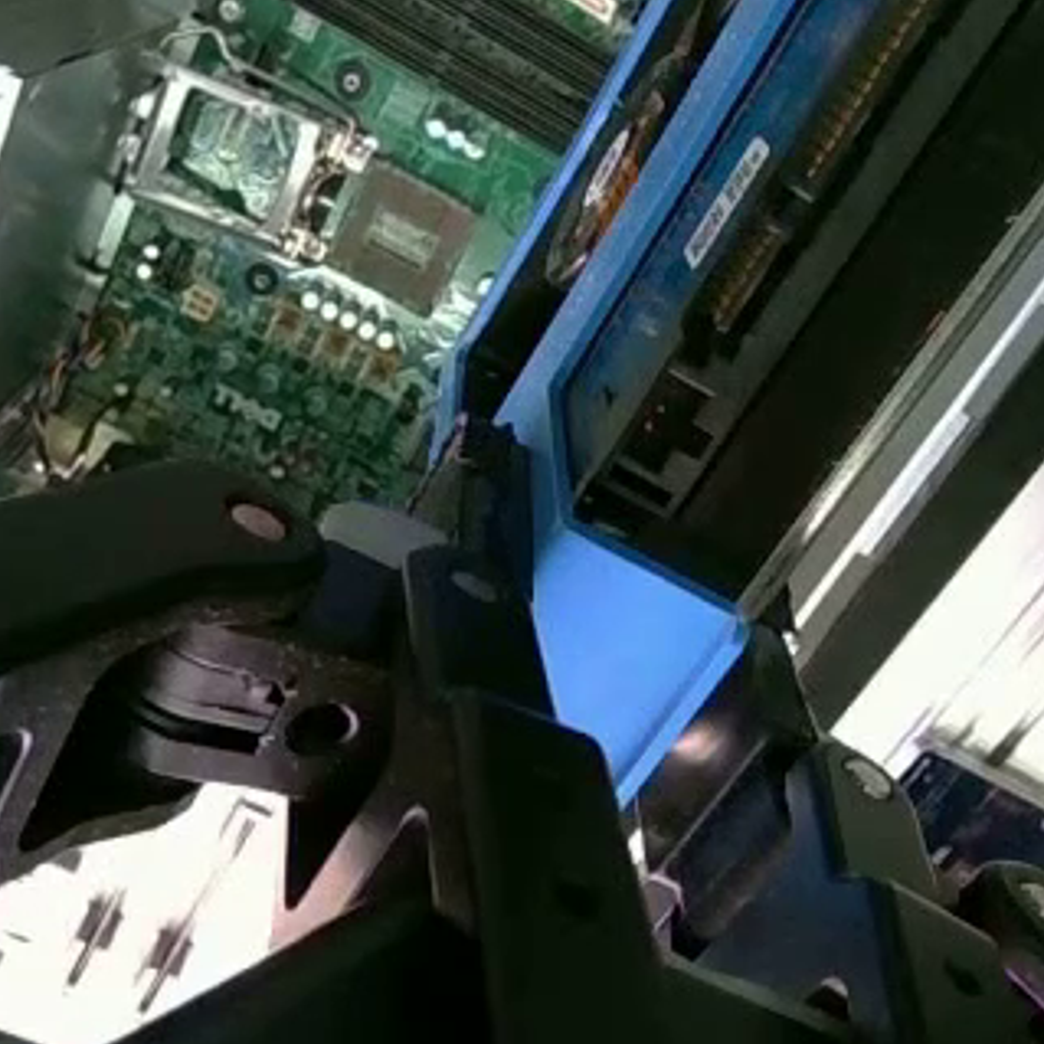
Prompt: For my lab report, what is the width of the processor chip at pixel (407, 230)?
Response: 4.1 cm

